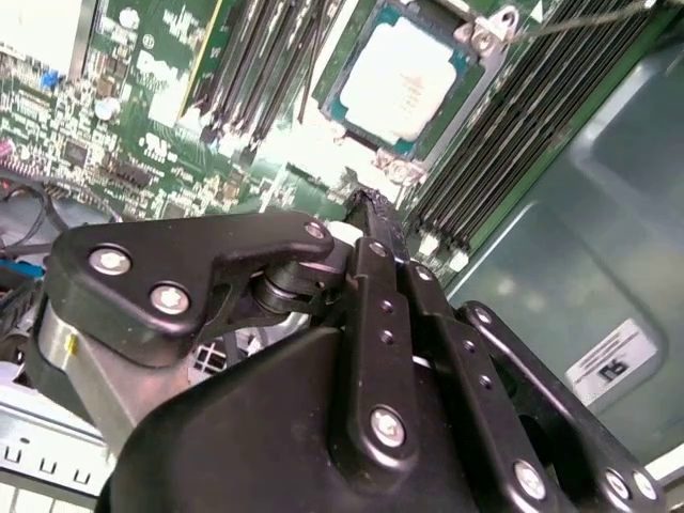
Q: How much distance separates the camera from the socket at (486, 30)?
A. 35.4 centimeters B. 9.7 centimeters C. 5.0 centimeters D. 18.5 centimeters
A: D. 18.5 centimeters
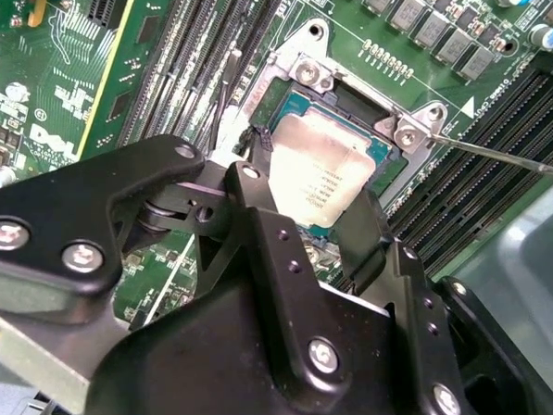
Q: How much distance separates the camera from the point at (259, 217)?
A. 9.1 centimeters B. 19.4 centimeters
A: A. 9.1 centimeters
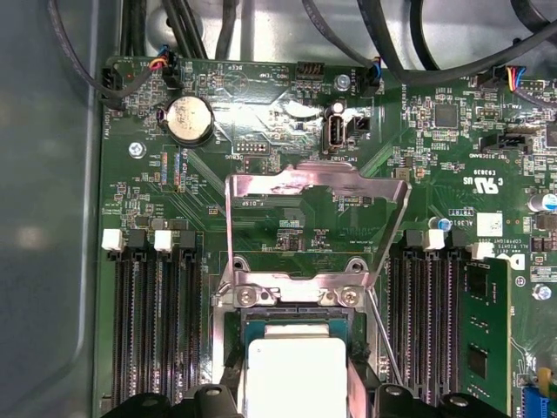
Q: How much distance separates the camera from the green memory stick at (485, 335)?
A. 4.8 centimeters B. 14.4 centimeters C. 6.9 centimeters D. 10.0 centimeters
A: B. 14.4 centimeters
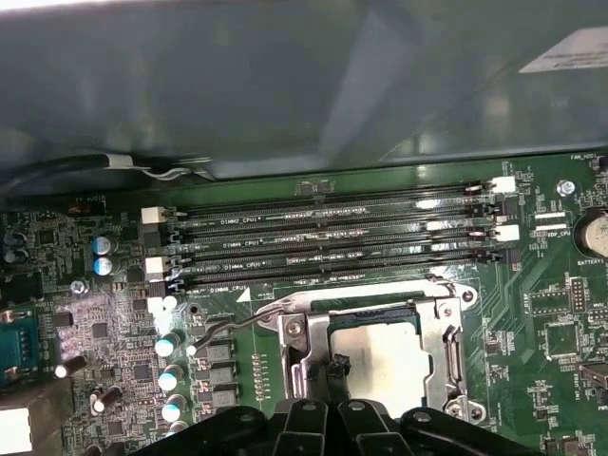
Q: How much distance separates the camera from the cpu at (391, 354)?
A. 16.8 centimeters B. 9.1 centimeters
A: A. 16.8 centimeters
